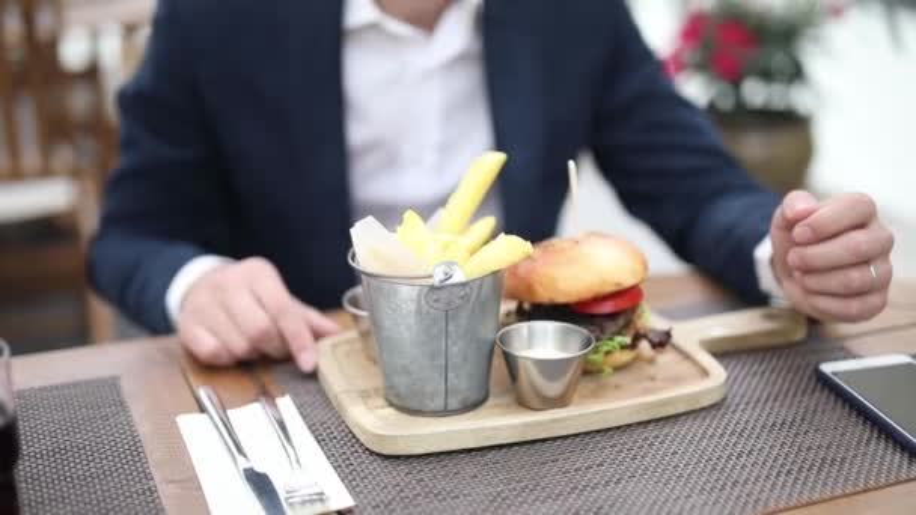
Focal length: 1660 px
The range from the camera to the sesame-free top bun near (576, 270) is 45.1 in.
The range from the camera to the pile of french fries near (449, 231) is 43.3 in.
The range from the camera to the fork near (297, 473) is 41.0 in.
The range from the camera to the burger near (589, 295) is 45.0 in.
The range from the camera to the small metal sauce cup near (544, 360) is 42.9 in.
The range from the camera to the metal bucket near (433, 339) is 42.2 in.
